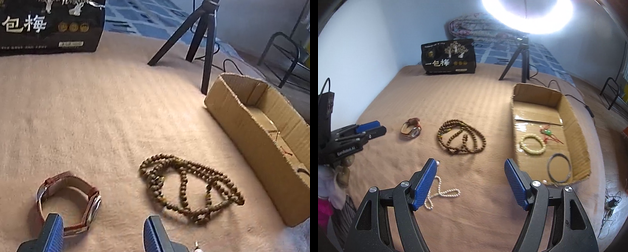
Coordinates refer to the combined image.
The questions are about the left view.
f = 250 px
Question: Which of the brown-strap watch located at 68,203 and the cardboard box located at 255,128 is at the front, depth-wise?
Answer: The brown-strap watch

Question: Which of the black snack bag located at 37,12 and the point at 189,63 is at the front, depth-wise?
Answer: The black snack bag located at 37,12

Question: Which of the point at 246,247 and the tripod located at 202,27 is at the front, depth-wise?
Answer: The point at 246,247

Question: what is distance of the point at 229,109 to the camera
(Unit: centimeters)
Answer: Around 37.9 centimeters

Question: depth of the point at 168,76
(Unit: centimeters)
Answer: Around 48.3 centimeters

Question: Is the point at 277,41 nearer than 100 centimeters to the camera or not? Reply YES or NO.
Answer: NO

